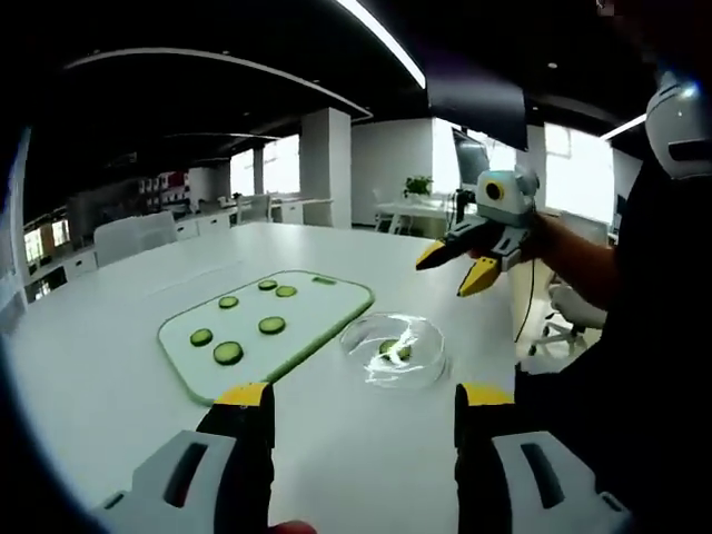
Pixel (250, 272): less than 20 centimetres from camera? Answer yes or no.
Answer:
No
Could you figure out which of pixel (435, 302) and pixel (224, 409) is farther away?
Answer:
Pixel (435, 302)
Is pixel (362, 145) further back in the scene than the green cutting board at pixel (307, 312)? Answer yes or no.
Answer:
Yes
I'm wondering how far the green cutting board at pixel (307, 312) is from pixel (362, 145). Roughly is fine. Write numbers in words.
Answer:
Five hundred fifty-five centimetres
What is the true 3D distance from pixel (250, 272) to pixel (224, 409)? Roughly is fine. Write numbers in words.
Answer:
Forty-two centimetres
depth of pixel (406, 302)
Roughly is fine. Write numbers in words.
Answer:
Thirty-four centimetres
